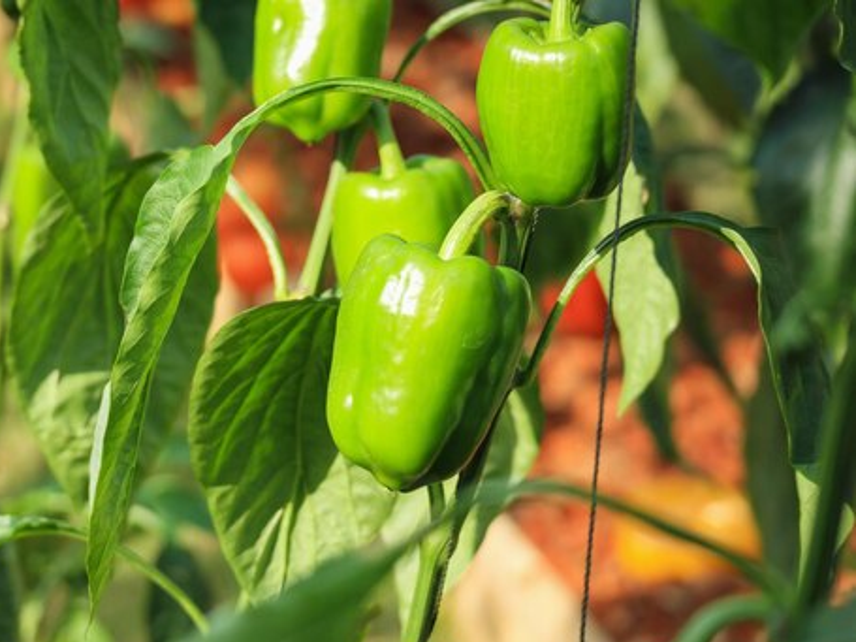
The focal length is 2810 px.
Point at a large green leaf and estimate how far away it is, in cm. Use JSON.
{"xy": [166, 288], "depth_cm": 98.6}
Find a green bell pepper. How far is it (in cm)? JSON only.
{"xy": [422, 360], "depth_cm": 98.4}
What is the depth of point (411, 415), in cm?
98.9
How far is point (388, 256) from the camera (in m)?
0.99
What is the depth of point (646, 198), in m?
1.14
